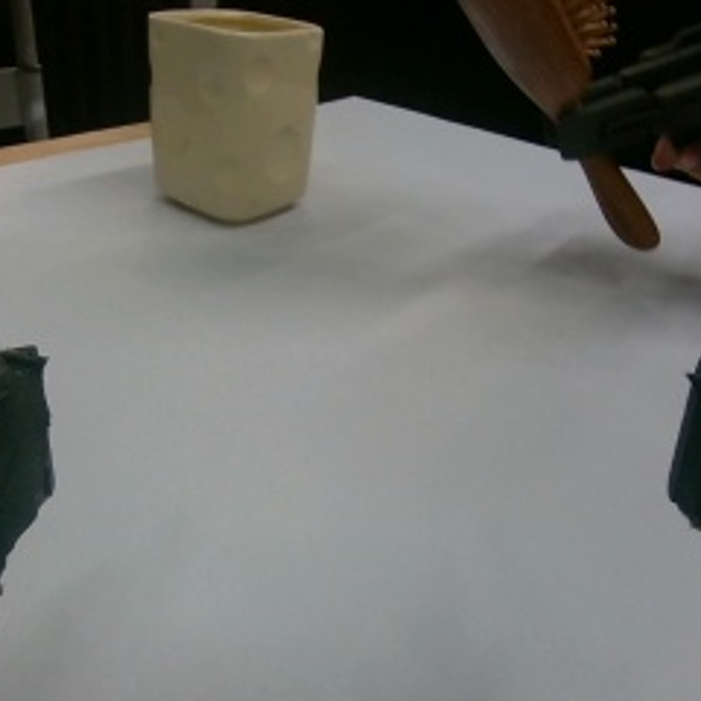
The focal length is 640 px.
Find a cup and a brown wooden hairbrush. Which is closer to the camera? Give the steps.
Cup: pixel (235, 59), depth ≈ 33.5 cm
Brown wooden hairbrush: pixel (544, 36), depth ≈ 28.0 cm
Compare the depths: 28.0 < 33.5
Closer to the camera: brown wooden hairbrush
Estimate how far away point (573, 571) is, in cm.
19.9
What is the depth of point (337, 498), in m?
0.22
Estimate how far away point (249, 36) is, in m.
0.33
